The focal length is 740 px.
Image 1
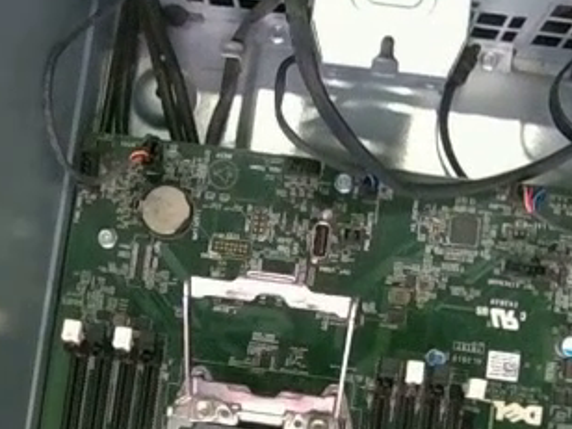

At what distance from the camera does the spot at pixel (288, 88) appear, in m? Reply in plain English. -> Roughly 0.333 meters.
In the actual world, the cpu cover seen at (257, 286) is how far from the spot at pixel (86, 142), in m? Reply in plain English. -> Around 0.095 meters, point to point.
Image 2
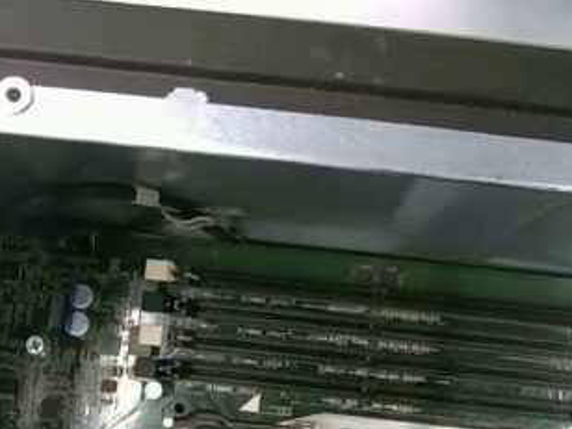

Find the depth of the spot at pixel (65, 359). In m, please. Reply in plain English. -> About 0.242 meters.
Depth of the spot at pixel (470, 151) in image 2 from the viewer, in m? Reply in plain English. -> That's 0.097 meters.
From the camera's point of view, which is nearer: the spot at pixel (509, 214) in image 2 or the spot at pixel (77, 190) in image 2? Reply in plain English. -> Looks like the spot at pixel (509, 214) in image 2.
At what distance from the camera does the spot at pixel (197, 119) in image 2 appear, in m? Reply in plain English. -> The spot at pixel (197, 119) in image 2 sits about 0.099 meters away.
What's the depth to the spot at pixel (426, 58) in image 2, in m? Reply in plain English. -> Its depth is about 0.098 meters.
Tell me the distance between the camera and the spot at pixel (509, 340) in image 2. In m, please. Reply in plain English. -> Roughly 0.236 meters from the viewpoint.
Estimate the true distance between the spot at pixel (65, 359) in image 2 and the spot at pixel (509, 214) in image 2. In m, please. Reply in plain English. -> Around 0.152 meters, point to point.
